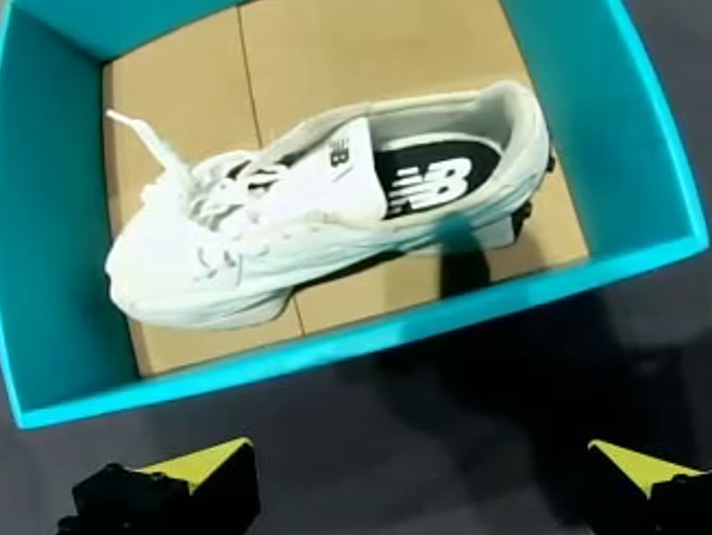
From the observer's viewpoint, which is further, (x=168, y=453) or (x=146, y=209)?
(x=168, y=453)

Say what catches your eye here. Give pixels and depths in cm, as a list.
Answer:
- white sneaker [318,214]: 20.7 cm

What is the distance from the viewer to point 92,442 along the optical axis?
0.342 m

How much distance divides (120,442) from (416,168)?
1.068 ft

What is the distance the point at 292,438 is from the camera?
0.319 m

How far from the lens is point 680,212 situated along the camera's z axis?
0.169m

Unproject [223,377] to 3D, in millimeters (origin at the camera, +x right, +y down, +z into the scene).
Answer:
(-56, 45, 183)

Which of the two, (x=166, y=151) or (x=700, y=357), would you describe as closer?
(x=166, y=151)

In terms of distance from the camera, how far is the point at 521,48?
304mm

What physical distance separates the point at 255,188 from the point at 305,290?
0.104 metres

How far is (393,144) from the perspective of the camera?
27.4 centimetres

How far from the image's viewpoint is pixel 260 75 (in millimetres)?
335

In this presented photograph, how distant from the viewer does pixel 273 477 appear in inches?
12.56

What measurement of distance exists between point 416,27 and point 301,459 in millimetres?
340

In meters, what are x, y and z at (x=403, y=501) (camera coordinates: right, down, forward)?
(0.031, 0.172, 0.305)

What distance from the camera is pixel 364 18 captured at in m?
0.327

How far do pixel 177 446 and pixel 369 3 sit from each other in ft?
1.264

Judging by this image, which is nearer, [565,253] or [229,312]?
[229,312]
